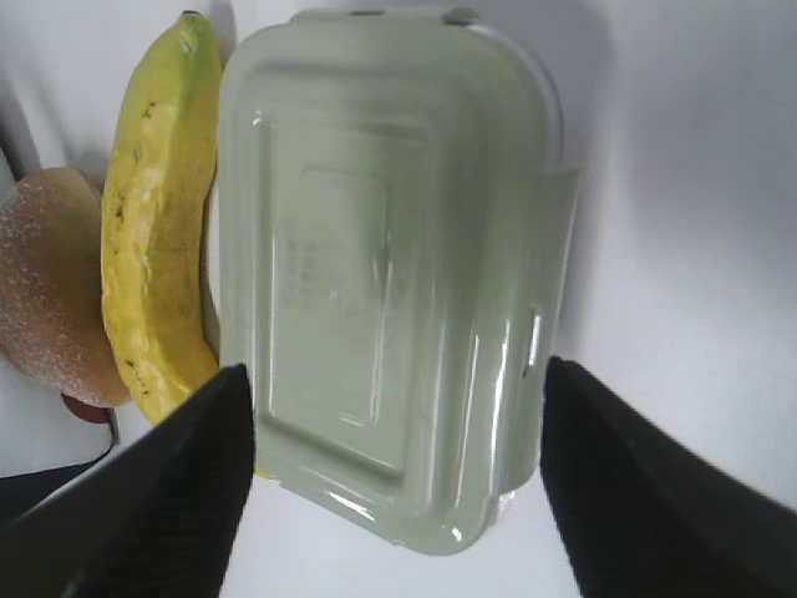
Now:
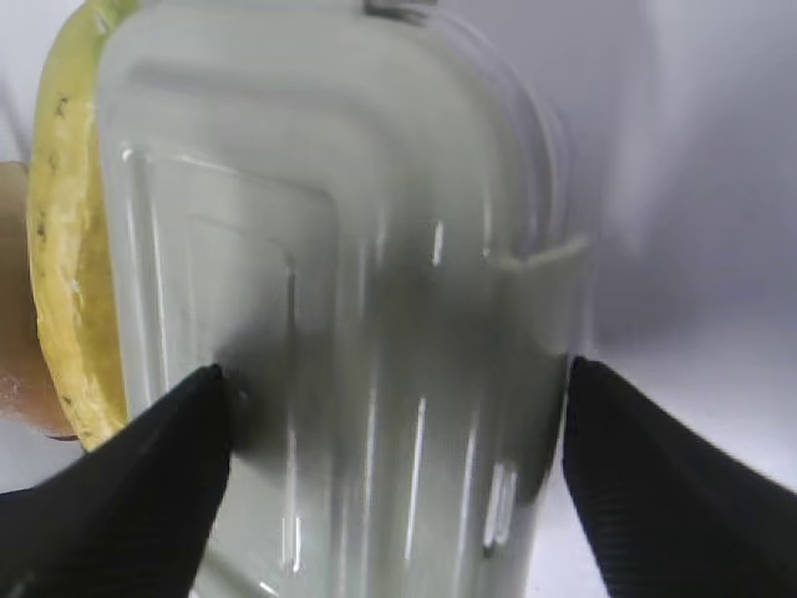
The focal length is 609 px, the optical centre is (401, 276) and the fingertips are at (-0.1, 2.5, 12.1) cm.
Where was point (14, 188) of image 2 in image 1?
[73, 187]
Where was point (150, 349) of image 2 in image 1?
[259, 275]
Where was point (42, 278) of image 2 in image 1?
[115, 255]
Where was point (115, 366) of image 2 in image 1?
[174, 332]
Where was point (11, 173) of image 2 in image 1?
[69, 176]
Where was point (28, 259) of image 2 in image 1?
[98, 242]
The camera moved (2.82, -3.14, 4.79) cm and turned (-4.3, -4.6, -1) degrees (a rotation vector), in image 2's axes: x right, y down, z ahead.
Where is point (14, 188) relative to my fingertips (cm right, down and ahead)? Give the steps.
In image 1: (73, 187)
Lens distortion: small
Corrected for the turn = (73, 187) rotated by (4.3, 4.6, 1) degrees = (132, 139)
Shift in x = 132 - 14 = 118 px
Pixels from centre = 132 - 401 = -269 px
Depth = (focal length * move right - pixels from centre * move ahead) / shift = (609 * 2.82 - (-269) * 4.79) / 118 = (1717.38 - (-1288.51)) / 118 = 3005.89 / 118 = 25.5 cm
Right of the camera ~ -16.0 cm
Down from the camera ~ -3.6 cm
From the fingertips = (right, down, depth) - fingertips = (-16.0, -3.6, 25.5) - (-0.1, 2.5, 12.1) = (-15.9, -6.1, 13.4) cm
Between the fingers? no
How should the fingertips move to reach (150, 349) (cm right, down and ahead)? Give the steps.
In image 1: (259, 275)
Lens distortion: small
Corrected for the turn = (259, 275) rotated by (4.3, 4.6, 1) degrees = (310, 228)
Shift in x = 310 - 150 = 160 px
Pixels from centre = 310 - 401 = -91 px
Depth = (focal length * move right - pixels from centre * move ahead) / shift = (609 * 2.82 - (-91) * 4.79) / 160 = (1717.38 - (-435.89)) / 160 = 2153.27 / 160 = 13.5 cm
Right of the camera = (x - centre x) * depth / focal length = (150 - 401) * 13.5 / 609 = -5.6 cm
Down from the camera = (y - centre y) * depth / focal length = (349 - 276) * 13.5 / 609 = 1.6 cm
From the fingertips = (right, down, depth) - fingertips = (-5.6, 1.6, 13.5) - (-0.1, 2.5, 12.1) = (-5.5, -0.9, 1.4) cm
Between the fingers? no
